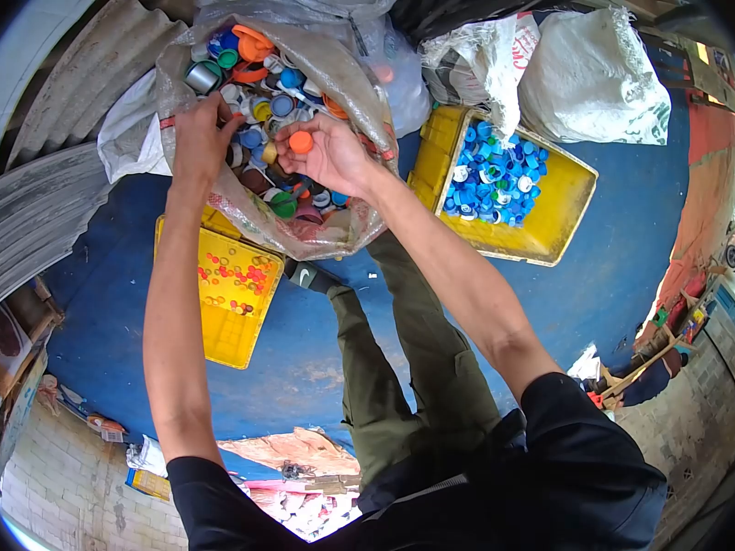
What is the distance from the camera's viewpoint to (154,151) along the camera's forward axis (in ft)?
1.19

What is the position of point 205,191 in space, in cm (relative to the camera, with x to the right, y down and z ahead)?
(-18.5, -9.6, 27.4)

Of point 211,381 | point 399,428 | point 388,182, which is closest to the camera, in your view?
point 388,182

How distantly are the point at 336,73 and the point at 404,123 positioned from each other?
1.320ft

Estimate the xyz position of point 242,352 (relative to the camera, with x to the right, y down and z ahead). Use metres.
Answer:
(-0.554, 0.339, 1.128)

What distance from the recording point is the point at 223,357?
1033 mm

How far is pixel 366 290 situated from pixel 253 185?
918 millimetres

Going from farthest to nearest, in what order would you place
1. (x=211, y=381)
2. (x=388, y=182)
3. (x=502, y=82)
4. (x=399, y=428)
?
(x=211, y=381) → (x=399, y=428) → (x=502, y=82) → (x=388, y=182)

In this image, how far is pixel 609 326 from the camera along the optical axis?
1861 millimetres

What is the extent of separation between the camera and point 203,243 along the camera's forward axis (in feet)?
3.45

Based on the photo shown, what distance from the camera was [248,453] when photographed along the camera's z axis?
8.453ft

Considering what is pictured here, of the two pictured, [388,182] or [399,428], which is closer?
[388,182]

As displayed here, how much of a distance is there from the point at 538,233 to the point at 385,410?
3.280 ft

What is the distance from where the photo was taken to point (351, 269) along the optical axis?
1.18 m

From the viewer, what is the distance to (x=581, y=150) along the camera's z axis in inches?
37.16

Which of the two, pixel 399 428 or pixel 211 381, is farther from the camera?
pixel 211 381

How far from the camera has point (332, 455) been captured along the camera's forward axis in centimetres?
246.4

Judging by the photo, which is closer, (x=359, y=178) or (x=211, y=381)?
(x=359, y=178)

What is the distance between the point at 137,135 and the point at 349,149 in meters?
0.64

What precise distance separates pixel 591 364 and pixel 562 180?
2.24 metres

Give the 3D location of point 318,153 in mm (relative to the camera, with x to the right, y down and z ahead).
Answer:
(-65, -164, 349)

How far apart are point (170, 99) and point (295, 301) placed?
110.0 centimetres

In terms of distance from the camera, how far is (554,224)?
3.195ft
